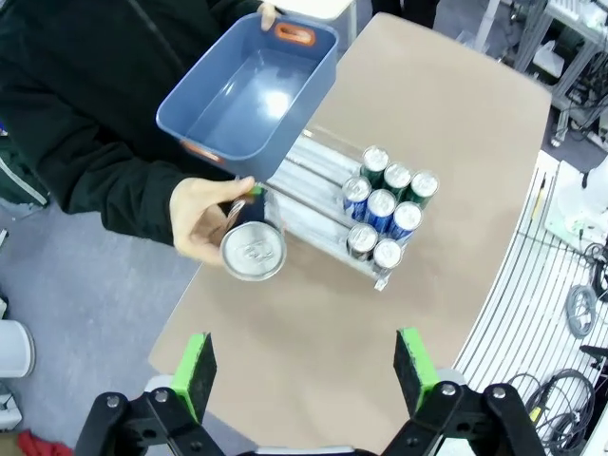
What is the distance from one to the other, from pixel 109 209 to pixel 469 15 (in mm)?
2657

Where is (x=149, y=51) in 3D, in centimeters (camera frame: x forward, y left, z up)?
(49.7, 27.2, 31.1)

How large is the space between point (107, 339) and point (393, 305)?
1.671 meters

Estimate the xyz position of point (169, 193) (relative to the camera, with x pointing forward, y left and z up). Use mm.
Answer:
(364, 154, 41)

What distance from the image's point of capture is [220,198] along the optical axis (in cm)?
34.5

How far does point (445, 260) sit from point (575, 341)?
532 mm

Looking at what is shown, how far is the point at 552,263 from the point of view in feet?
2.582

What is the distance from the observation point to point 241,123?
1.794ft

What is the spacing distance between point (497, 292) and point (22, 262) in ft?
9.029

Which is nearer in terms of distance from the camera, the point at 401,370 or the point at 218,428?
the point at 401,370

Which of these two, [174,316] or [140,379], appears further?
[140,379]

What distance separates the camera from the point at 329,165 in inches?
30.71

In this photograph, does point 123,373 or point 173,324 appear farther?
point 123,373

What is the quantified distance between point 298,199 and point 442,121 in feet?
1.360

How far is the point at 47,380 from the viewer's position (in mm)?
1601

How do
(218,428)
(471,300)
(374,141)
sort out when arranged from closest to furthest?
(471,300), (374,141), (218,428)

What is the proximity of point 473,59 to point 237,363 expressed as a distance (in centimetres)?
102.2

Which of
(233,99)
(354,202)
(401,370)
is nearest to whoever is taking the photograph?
(401,370)

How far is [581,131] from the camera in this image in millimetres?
1579

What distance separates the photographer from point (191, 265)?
1.702m

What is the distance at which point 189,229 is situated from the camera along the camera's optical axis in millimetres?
337

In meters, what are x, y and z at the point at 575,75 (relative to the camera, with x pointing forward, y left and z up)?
(1.289, -1.462, 0.836)

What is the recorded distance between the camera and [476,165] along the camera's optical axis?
29.40 inches
